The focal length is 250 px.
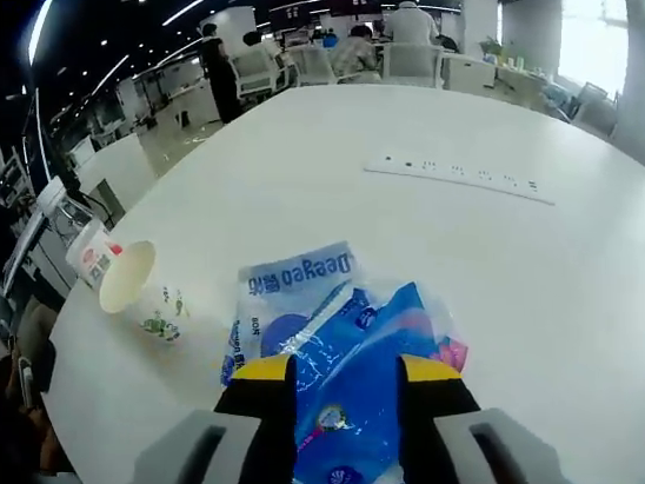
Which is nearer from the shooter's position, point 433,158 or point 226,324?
point 226,324

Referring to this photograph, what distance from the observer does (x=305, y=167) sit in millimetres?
358

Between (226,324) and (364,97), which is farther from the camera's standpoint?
(364,97)

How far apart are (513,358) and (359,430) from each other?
13.0 cm

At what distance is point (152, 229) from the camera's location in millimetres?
332

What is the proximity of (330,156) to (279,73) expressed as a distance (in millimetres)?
2645

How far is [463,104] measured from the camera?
523mm

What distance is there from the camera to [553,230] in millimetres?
203

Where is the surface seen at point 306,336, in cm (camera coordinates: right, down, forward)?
(-1.2, 6.4, 16.1)

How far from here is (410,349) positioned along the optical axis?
0.123m

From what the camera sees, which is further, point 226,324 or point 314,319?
point 226,324

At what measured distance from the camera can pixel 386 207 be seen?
26.9cm

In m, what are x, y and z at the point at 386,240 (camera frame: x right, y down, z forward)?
(0.062, -0.001, 0.236)

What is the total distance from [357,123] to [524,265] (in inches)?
15.85

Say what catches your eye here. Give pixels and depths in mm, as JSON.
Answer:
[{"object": "thin white strip", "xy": [459, 176], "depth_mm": 294}]

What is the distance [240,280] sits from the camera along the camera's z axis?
21.1 cm

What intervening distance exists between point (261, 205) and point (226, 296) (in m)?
0.133

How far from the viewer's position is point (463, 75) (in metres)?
1.933
